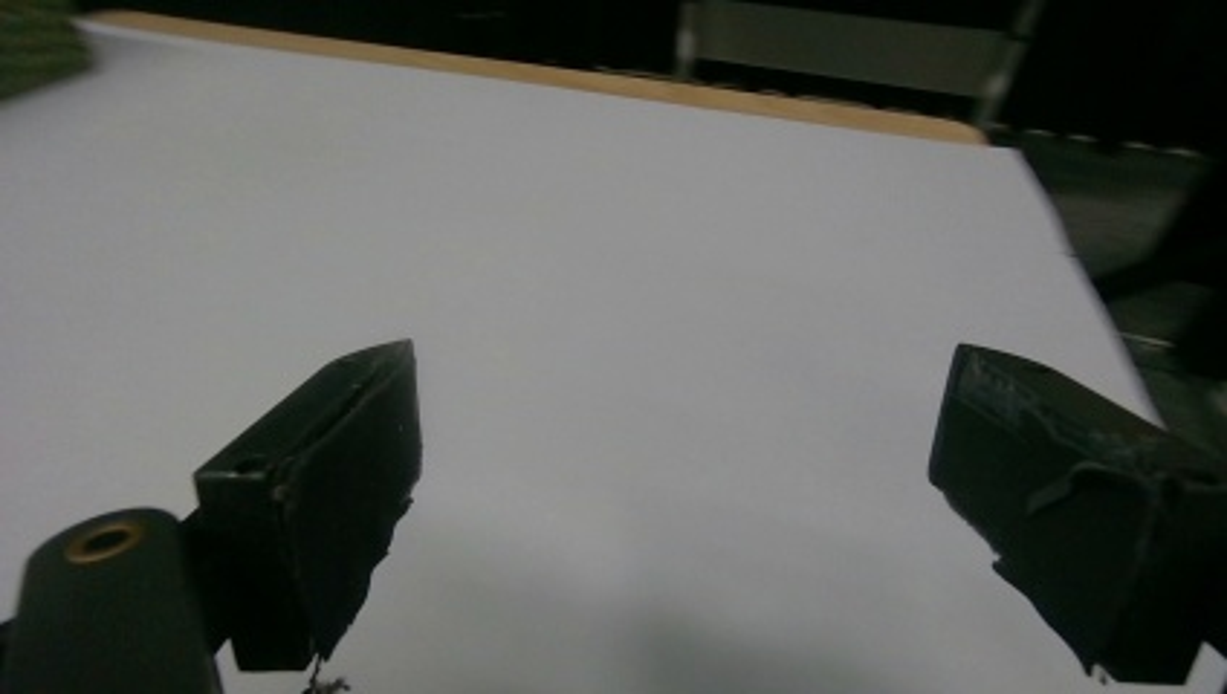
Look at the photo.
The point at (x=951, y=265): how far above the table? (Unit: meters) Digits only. 0.000
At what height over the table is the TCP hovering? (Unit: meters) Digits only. 0.084
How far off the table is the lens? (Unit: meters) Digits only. 0.164
